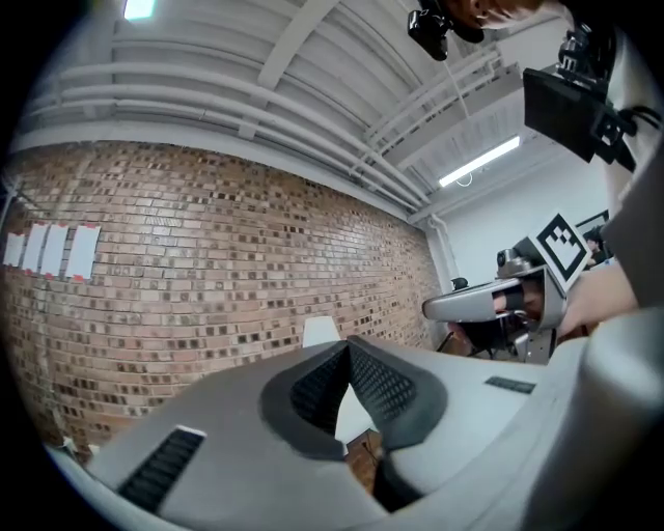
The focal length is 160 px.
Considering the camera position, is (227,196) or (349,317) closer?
(227,196)

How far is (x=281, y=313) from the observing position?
899 mm

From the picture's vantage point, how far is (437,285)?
2737 millimetres

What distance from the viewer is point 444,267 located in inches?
111.41

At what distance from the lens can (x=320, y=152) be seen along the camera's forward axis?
1.23 meters

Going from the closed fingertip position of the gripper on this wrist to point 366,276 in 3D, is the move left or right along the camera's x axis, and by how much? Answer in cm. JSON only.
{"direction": "right", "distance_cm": 24.8}

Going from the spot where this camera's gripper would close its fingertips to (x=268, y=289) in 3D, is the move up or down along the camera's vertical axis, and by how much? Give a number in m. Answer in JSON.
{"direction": "down", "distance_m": 0.120}

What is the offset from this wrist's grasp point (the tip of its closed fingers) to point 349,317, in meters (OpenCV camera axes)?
(0.064, 0.401, 1.098)

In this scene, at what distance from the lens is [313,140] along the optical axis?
1082 millimetres

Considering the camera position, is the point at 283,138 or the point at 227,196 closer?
the point at 227,196

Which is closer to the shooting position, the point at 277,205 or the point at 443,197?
the point at 277,205

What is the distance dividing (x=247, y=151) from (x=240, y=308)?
3.958ft

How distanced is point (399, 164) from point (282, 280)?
69.72 inches

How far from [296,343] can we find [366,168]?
1.69 m

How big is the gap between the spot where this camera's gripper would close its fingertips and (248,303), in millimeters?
883

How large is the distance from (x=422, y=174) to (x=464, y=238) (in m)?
1.36

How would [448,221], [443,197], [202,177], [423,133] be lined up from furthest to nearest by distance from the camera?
[448,221] → [443,197] → [423,133] → [202,177]

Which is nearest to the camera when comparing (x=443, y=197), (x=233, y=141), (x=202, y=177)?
(x=202, y=177)

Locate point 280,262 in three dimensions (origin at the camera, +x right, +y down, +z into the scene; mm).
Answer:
(-392, 11, 992)

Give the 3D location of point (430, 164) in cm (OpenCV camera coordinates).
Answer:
(135.4, -146.6, 194.8)

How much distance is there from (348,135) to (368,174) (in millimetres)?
739

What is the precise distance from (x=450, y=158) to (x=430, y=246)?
1771 millimetres

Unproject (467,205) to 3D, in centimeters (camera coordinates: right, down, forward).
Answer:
(233.8, -102.2, 232.2)

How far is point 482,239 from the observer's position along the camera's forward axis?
7.057ft

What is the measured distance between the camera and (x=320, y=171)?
150.0 cm

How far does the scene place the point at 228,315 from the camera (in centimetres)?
70.7

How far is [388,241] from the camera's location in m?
1.95
